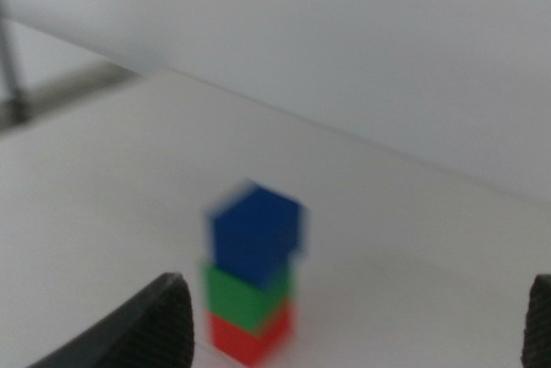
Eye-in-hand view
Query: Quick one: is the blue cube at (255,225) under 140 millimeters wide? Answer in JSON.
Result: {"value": true}
